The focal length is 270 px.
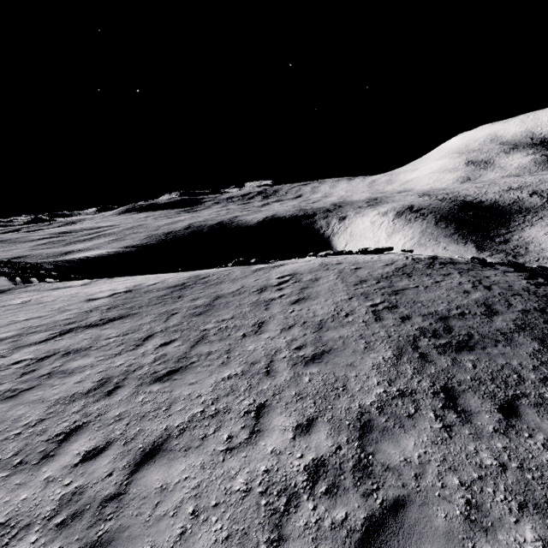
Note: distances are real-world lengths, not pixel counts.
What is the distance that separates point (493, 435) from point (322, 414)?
306 centimetres

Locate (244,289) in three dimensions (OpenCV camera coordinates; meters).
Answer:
(-1.49, 0.80, 13.85)

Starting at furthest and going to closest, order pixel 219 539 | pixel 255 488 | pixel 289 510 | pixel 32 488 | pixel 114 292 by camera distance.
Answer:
pixel 114 292, pixel 32 488, pixel 255 488, pixel 289 510, pixel 219 539

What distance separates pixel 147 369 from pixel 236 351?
2.60 m

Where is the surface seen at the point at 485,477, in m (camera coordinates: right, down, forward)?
(3.30, 3.16, 4.26)

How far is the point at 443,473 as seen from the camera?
4359 mm

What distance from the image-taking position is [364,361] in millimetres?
7262

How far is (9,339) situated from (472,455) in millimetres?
15531

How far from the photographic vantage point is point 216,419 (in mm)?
5844

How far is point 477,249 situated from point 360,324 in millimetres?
59360

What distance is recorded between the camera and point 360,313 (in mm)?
9914

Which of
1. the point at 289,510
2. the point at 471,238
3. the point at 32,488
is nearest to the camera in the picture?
the point at 289,510

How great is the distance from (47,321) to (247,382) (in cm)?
1137

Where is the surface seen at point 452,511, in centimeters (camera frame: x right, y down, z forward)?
(252, 335, 386)

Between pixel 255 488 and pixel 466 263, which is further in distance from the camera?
pixel 466 263

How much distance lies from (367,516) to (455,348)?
540 cm

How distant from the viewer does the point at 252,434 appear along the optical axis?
5387 millimetres

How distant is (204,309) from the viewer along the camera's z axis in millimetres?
11891

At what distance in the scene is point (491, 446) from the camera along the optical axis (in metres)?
4.75

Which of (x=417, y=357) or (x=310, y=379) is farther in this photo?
(x=417, y=357)

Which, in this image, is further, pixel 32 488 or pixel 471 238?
pixel 471 238

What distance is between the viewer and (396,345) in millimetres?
7852

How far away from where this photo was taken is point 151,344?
9.38 meters
